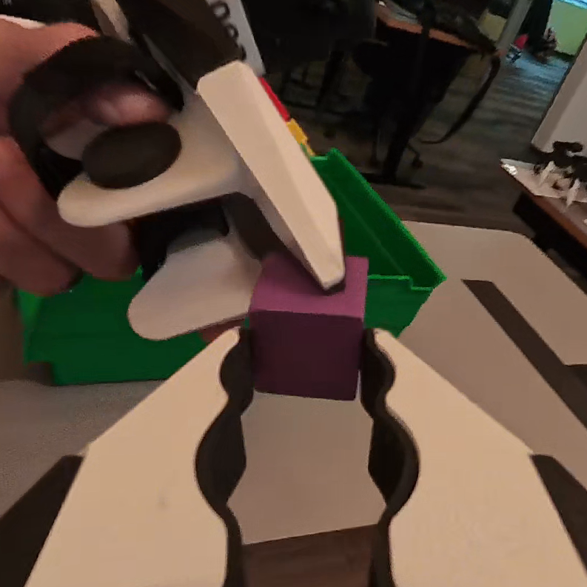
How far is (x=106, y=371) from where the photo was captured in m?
0.402

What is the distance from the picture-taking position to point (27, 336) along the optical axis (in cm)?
36.1

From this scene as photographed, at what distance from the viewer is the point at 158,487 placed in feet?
0.278

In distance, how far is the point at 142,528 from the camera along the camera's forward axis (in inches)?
3.06

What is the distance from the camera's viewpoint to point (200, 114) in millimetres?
170

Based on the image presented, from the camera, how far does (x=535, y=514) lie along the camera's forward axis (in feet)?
0.256

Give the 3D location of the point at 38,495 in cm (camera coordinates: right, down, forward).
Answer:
(-3.7, 3.0, 8.4)

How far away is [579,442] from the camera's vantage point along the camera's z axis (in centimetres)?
51.2

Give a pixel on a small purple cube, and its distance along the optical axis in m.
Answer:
[309, 329], 0.132 m

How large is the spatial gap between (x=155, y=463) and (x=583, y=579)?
0.205 feet

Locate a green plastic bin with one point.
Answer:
(374,240)

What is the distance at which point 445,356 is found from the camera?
563mm

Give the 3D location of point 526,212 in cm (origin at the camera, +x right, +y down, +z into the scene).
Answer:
(89.4, -28.0, 232.4)
